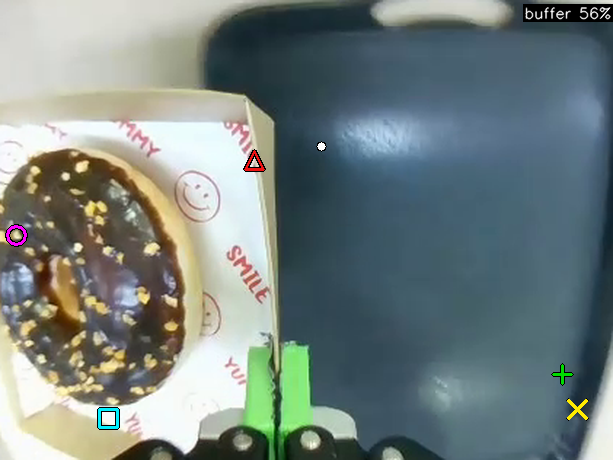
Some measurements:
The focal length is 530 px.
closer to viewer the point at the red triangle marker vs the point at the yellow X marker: point at the red triangle marker
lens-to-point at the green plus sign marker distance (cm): 38.6
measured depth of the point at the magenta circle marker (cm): 16.3
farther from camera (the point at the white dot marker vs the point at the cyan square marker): point at the white dot marker
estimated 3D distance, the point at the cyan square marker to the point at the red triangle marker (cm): 12.9
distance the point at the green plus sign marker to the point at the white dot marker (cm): 27.0
